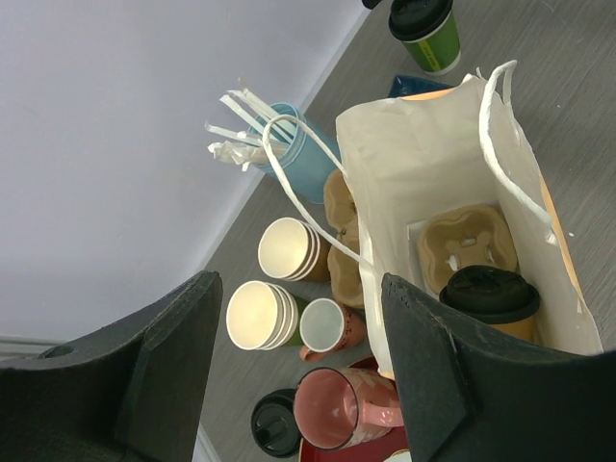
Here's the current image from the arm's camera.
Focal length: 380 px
Question: How far across, left or right, is the bag at <441, 153> from the jaws?
Answer: Should be 0.130 m to the right.

Question: You're trying to reach the small cup at <330, 327>. Move left or right?
Answer: I'm going with right.

Question: lateral offset of the pink mug at <345, 408> from the gripper fingers?
Answer: Close to 0.053 m to the right.

